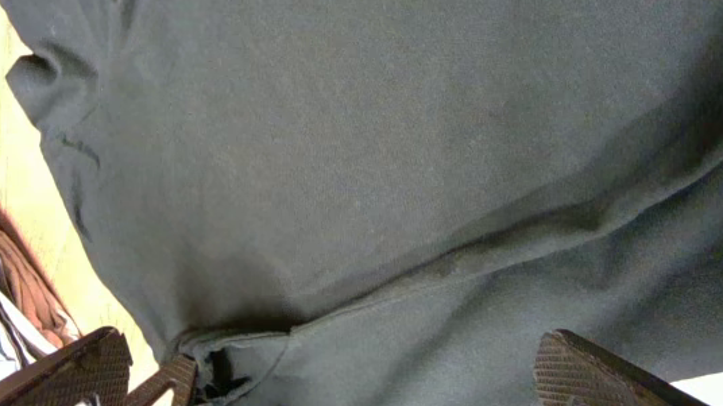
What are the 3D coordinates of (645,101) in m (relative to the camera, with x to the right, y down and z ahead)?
(0.108, -0.039, 0.171)

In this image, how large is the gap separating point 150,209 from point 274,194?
5.91 inches

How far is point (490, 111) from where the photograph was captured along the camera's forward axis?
201 millimetres

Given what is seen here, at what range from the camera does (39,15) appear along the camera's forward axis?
366 millimetres

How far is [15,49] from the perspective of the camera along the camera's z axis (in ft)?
1.361

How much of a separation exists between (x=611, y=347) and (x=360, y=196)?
0.140 metres

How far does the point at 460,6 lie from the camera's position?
0.633ft

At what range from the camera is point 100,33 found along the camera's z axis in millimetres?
331

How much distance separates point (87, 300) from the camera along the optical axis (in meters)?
0.496

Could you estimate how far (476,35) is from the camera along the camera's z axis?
194 millimetres

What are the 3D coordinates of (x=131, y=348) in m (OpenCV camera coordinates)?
(-0.255, 0.162, 0.470)

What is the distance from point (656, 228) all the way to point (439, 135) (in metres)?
0.097

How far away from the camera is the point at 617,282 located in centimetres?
19.7

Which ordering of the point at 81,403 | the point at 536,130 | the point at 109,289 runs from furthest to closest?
the point at 109,289 > the point at 536,130 > the point at 81,403

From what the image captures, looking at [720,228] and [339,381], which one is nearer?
[720,228]

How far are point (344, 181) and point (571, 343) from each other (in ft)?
0.585

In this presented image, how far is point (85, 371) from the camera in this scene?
0.253 feet

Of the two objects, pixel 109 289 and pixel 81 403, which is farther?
pixel 109 289

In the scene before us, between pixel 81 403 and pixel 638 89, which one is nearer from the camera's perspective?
pixel 81 403

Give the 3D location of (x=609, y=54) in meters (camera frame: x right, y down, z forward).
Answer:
(0.095, -0.057, 0.172)

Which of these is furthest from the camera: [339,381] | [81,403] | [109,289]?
[109,289]

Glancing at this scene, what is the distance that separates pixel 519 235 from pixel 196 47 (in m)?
0.231

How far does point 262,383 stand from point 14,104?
404mm
